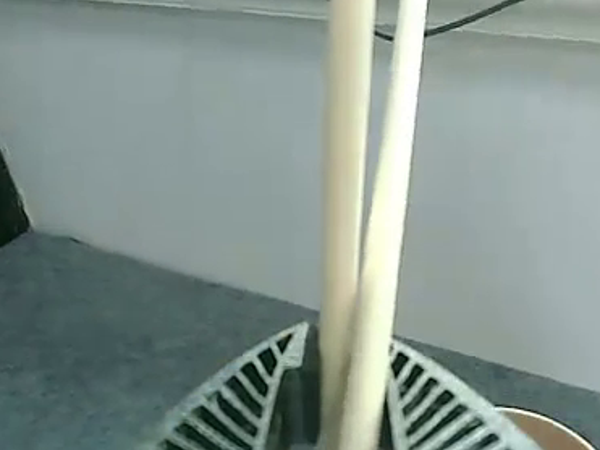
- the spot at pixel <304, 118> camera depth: 18.7 inches
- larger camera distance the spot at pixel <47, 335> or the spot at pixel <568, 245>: the spot at pixel <47, 335>
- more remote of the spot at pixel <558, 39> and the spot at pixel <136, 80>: the spot at pixel <136, 80>
